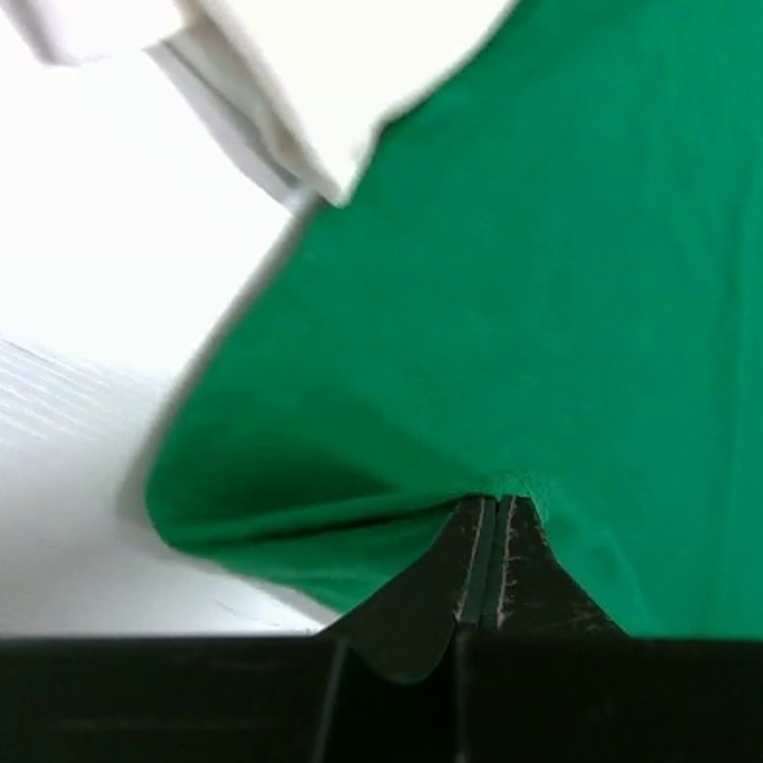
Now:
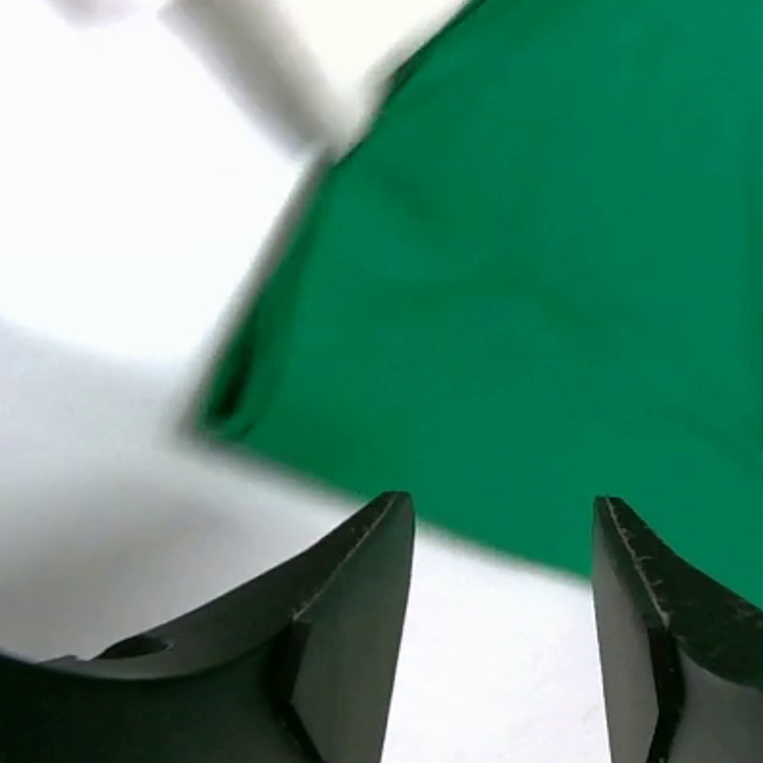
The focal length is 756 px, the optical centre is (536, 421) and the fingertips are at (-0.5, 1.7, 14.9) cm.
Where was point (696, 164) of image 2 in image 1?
[683, 203]
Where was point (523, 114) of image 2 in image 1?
[523, 153]
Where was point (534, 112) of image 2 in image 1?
[534, 151]
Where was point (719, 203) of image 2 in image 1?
[702, 242]
